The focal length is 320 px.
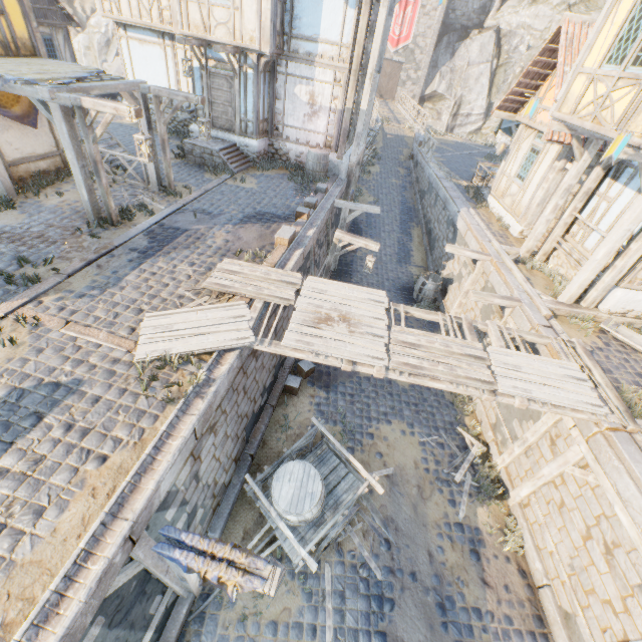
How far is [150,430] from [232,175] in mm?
11131

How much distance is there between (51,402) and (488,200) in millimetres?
17094

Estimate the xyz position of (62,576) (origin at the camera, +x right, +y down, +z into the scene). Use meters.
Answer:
(-2.70, 2.67, 3.36)

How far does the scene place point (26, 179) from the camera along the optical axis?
973 cm

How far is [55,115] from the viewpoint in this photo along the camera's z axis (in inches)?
283

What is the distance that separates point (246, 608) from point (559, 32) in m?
17.9

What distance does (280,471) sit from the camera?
601 cm

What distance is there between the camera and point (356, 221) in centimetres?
1789

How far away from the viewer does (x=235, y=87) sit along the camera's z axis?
12.9m

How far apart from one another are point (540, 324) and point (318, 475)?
6.56 metres

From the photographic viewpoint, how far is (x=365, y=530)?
23.3 feet

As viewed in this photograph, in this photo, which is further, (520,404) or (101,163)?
(101,163)

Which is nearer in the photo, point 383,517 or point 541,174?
point 383,517

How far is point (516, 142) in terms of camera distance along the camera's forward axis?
45.0ft

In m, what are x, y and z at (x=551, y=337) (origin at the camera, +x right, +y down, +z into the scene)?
(5.45, 0.39, 7.60)

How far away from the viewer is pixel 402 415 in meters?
9.52

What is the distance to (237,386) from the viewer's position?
6762 mm

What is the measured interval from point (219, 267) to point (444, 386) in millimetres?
5640

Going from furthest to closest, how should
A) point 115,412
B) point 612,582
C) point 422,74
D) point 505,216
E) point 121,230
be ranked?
point 422,74, point 505,216, point 121,230, point 612,582, point 115,412

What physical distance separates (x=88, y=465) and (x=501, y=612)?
7.99 m

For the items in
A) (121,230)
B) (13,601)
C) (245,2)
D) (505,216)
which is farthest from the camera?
(505,216)

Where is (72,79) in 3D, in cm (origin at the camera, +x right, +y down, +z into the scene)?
(-572, -556, 739)

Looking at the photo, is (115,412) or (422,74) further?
(422,74)
